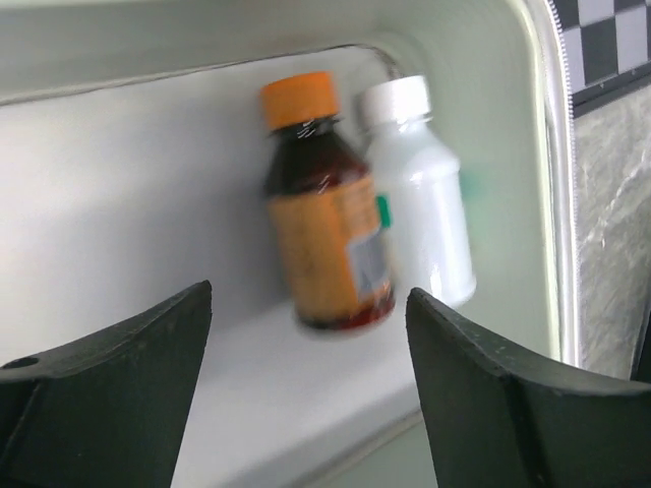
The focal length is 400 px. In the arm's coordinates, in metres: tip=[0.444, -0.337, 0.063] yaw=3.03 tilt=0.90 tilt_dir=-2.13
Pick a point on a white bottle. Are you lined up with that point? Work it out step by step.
White bottle: pixel (414, 168)
Where the gripper would land, going straight down: (300, 290)
Error right in the image ≈ 0.045 m
Error up in the image ≈ 0.049 m
Image right, in the arm's axes = (cos(yaw), sin(yaw)) = (cos(3.03), sin(3.03)) = (-0.994, 0.111)
Image up, in the arm's axes = (-sin(yaw), cos(yaw)) = (-0.111, -0.994)
Move = error right × image right + error up × image up = 0.045 × (-0.994, 0.111) + 0.049 × (-0.111, -0.994) = (-0.050, -0.044) m
Target = tip + move = (0.444, -0.337) + (-0.050, -0.044) = (0.394, -0.381) m
Length of the move = √((-0.050)² + (-0.044)²) = 0.067 m
Lined up (within 0.02 m)? 0.067 ≥ 0.02, so no
